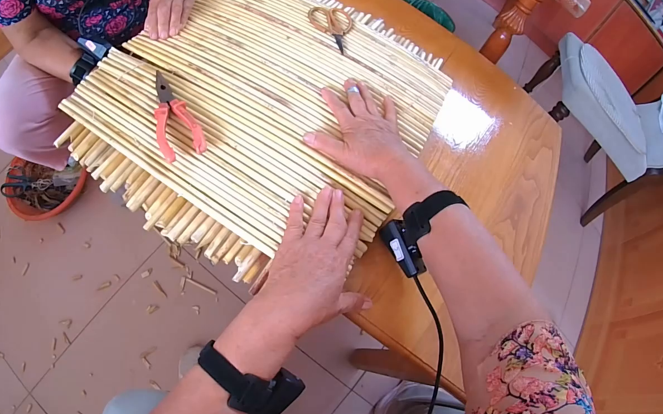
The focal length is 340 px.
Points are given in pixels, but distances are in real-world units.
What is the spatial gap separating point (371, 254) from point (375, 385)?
21.69 inches

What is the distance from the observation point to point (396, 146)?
1.344 feet

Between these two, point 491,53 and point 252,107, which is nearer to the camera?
point 252,107

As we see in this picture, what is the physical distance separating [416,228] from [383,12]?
49.7 centimetres

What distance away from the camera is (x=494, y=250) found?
28.6 cm

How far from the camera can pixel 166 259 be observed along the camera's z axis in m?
0.76

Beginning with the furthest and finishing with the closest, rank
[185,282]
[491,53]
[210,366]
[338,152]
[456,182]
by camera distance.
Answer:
1. [491,53]
2. [185,282]
3. [456,182]
4. [338,152]
5. [210,366]

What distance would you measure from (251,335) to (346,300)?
113 mm

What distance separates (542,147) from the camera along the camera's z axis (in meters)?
0.60

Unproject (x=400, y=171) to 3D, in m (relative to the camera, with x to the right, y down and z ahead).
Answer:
(0.077, -0.039, 0.374)

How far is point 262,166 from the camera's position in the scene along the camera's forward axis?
15.60 inches

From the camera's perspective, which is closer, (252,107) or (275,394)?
(275,394)

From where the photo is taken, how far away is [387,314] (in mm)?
389

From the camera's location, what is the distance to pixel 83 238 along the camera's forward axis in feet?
2.31

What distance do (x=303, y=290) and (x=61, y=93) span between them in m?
0.56

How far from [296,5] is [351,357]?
773 millimetres

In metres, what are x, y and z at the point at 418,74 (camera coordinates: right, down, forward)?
(0.151, -0.217, 0.527)

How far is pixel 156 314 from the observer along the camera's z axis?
70.6 cm

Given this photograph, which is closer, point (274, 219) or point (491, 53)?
point (274, 219)

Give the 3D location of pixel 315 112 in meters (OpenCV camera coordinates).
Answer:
(-0.019, -0.124, 0.442)

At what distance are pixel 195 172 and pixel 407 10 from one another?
583 mm

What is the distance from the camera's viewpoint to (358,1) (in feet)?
2.00

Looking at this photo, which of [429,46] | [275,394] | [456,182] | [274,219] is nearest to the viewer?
[275,394]
